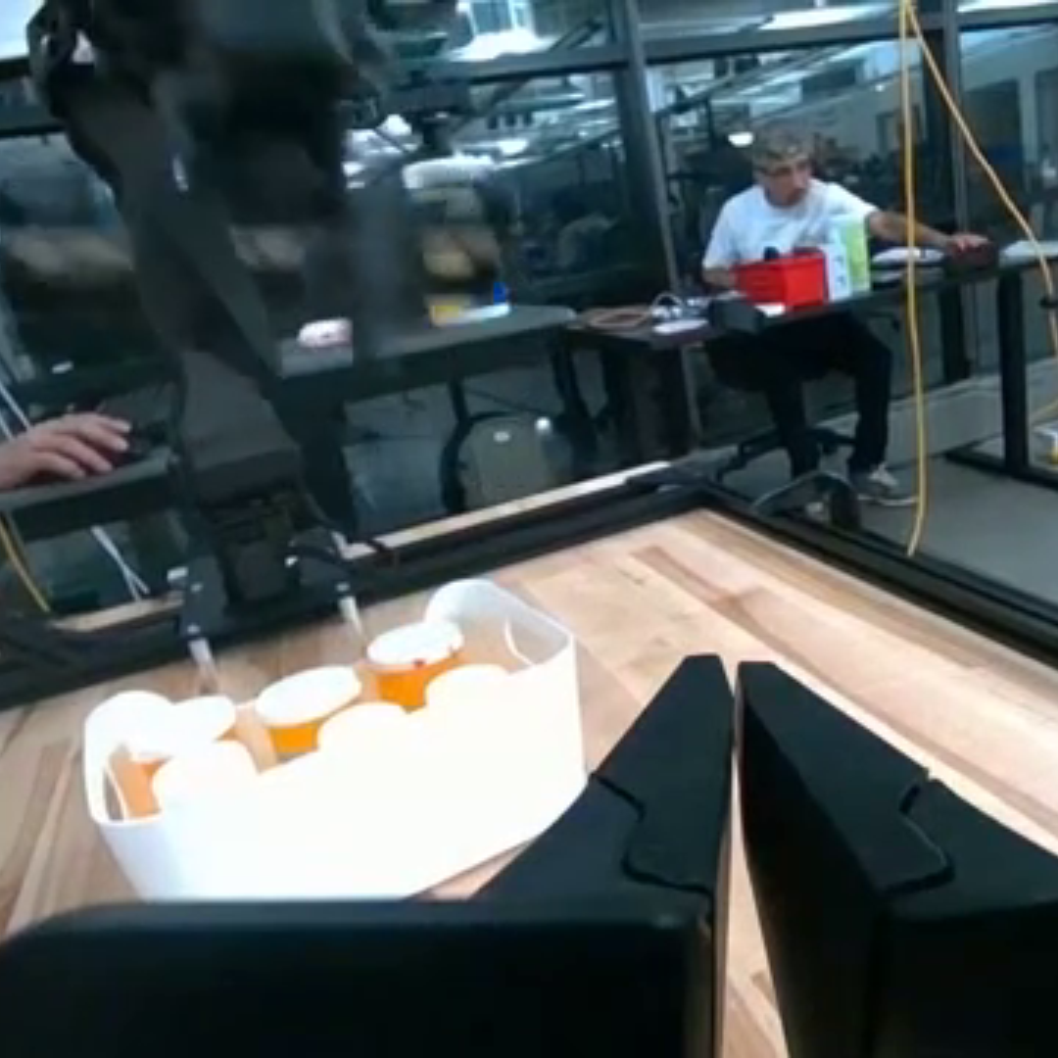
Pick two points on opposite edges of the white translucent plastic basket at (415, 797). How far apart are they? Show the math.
True span: about 18.3 cm
Edges: (112, 850), (578, 688)
Span in pixels = sqrt((578 - 112)^2 + (850 - 688)^2) = 493 px
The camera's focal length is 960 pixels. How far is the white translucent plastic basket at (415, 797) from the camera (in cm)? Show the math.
Depth = focal length * true span / span in pixels = 960 * 18.3 / 493 = 35.6 cm
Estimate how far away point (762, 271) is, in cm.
246.8
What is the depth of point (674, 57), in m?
3.484
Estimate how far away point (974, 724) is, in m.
0.445
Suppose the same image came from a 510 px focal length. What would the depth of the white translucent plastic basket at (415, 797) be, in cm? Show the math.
Depth = focal length * true span / span in pixels = 510 * 18.3 / 493 = 18.9 cm
